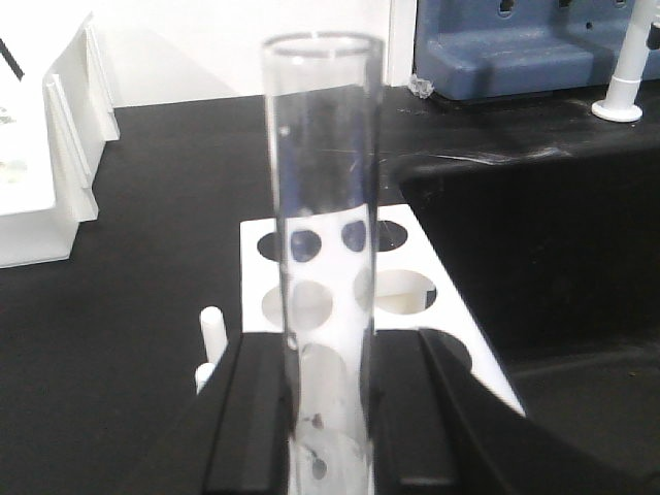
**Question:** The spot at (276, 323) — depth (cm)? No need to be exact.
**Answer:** 18 centimetres

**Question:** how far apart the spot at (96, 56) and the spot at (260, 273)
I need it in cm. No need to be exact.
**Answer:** 37 centimetres

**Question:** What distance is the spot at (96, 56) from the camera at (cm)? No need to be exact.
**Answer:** 45 centimetres

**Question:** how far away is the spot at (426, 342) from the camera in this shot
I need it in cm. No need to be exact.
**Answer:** 10 centimetres

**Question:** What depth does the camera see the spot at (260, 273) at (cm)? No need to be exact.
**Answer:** 18 centimetres

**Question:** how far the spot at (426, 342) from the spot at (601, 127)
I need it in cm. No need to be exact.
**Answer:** 46 centimetres

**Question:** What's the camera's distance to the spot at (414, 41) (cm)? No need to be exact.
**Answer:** 57 centimetres

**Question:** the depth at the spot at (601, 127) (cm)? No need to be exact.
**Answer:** 48 centimetres

